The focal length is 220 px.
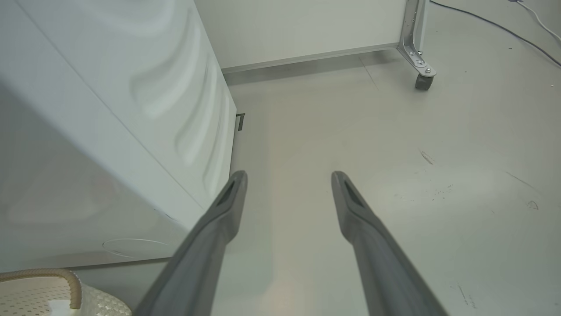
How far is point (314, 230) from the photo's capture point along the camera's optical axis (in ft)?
1.328

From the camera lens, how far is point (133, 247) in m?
0.328

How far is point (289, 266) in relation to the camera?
14.58 inches

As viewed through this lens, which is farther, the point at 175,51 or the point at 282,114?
the point at 282,114

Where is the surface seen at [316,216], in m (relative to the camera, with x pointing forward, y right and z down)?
(0.421, 0.071, 0.115)

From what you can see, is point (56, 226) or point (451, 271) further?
point (451, 271)

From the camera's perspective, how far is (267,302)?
1.117 feet

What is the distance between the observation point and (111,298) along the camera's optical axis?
0.320m

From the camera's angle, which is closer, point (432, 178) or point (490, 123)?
point (432, 178)

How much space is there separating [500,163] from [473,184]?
0.091 m

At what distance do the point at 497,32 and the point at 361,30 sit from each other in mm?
592

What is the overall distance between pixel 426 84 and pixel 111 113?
28.03 inches

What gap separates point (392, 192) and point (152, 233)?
1.386ft

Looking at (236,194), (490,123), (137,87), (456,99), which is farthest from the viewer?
(456,99)

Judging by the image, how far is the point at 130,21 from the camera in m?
0.239

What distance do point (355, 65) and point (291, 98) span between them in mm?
277

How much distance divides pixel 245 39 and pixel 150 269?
634 mm

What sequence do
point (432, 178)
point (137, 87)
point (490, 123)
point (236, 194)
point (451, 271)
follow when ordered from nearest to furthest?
point (236, 194)
point (137, 87)
point (451, 271)
point (432, 178)
point (490, 123)

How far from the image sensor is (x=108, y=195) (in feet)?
0.704

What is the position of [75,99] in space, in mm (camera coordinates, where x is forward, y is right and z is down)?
(165, -162, -46)

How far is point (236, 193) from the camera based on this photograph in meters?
0.086

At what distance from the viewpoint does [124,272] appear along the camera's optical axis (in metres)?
0.399

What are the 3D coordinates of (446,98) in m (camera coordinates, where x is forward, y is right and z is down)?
(0.577, 0.454, -0.161)
